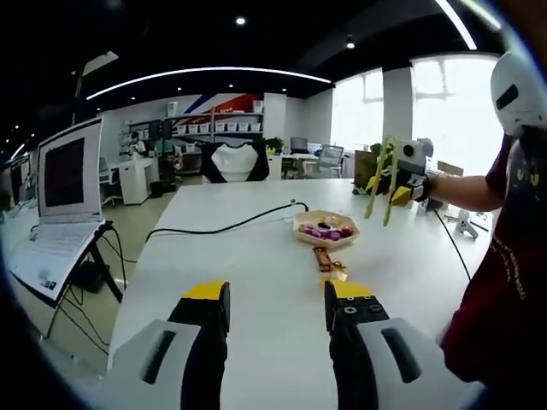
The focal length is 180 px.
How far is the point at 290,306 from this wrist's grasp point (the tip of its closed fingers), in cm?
20.6

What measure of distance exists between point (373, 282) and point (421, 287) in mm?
134

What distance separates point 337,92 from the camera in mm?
3546

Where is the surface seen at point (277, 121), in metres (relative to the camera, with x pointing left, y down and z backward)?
(0.037, -2.299, -4.725)

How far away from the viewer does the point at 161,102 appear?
3766 mm

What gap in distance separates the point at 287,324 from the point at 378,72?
12.256ft

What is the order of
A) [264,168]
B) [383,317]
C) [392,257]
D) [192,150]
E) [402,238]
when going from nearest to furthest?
[383,317] → [392,257] → [402,238] → [264,168] → [192,150]

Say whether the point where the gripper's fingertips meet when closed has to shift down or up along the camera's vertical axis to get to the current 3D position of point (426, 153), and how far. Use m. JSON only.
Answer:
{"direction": "up", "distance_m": 0.147}

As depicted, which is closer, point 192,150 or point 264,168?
point 264,168

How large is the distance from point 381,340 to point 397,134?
301.7 centimetres

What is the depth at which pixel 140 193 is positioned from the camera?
2.491 metres

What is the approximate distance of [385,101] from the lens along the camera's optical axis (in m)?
2.257

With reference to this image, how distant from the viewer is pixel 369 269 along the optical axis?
370 mm

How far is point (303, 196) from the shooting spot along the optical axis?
891 mm

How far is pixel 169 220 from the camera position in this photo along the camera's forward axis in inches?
22.04

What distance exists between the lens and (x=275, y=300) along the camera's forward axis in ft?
0.966

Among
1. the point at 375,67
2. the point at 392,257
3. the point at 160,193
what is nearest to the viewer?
the point at 392,257

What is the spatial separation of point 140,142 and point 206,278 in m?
4.531

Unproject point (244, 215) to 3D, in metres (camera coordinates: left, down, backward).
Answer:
(0.126, 0.046, -0.643)

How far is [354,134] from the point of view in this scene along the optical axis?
327.7cm

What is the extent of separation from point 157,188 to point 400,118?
442.5cm

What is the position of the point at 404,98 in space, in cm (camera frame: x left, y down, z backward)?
(-191.7, -158.7, -188.1)

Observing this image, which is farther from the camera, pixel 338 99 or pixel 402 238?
pixel 338 99

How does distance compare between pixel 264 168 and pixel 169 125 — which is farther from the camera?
pixel 169 125

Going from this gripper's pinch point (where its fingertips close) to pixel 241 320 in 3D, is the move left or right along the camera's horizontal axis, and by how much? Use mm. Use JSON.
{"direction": "left", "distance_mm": 58}

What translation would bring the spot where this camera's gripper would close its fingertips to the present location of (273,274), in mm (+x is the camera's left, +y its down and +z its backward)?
(9, 102, -237)

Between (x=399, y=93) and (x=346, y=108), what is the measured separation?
151.1 cm
